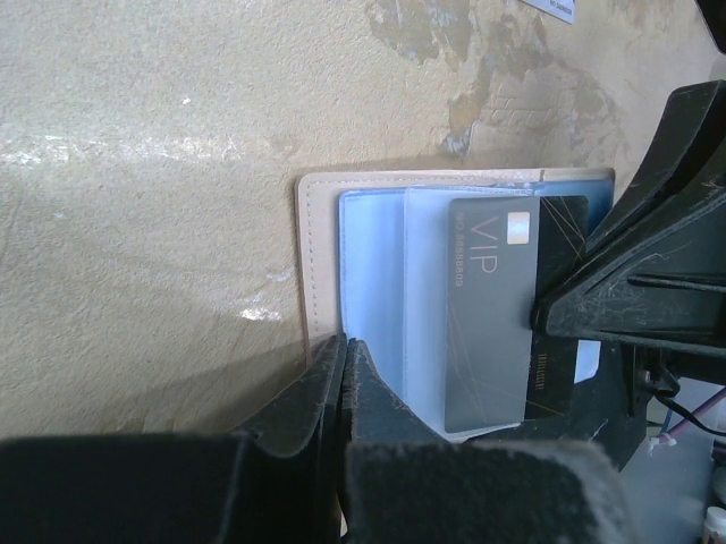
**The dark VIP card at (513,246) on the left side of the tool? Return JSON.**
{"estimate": false}

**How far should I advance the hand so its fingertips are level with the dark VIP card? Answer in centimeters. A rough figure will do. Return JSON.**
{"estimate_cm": 3}

